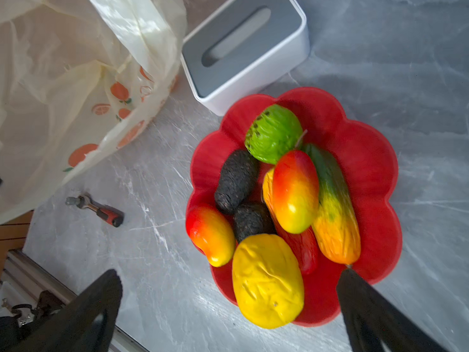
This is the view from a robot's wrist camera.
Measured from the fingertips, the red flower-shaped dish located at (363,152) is 0.214 m away.
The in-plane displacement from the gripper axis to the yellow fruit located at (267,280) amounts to 0.033 m to the right and 0.086 m down.
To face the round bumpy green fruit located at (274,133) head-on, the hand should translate 0.050 m to the right and 0.002 m up.
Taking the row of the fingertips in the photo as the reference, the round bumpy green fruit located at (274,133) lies above it.
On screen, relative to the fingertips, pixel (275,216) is higher.
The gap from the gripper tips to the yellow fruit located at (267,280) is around 0.111 m.
